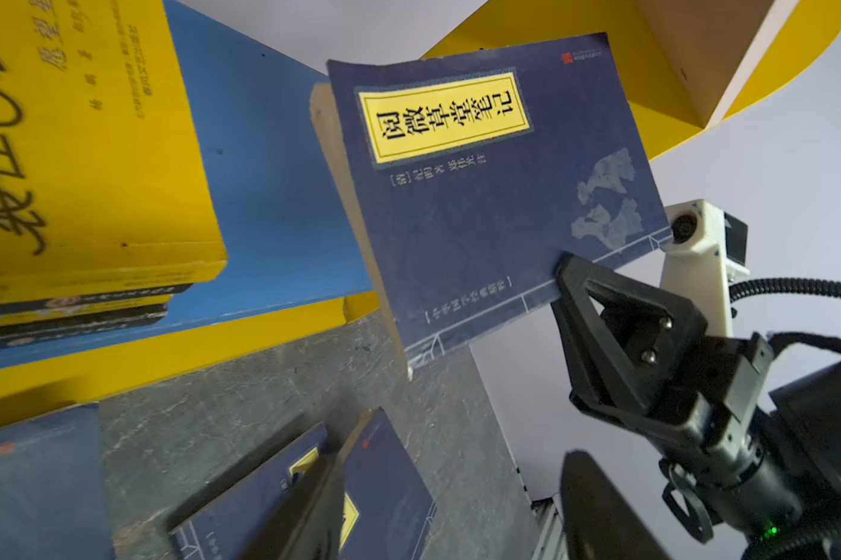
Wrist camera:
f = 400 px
Q: what's the real distance the navy book @ 483,151 to the yellow book @ 37,181
A: Approx. 6.1 inches
Q: Checking: how far is the yellow book @ 37,181 from my camera right now?
A: Approx. 4.4 inches
Q: How wide must the gripper open to fit around the pale-yellow title label @ 432,118?
A: Approx. 1.1 inches
Q: Planning a pinch grasp on the navy book @ 483,151: how wide is it?
A: Approx. 4.6 inches
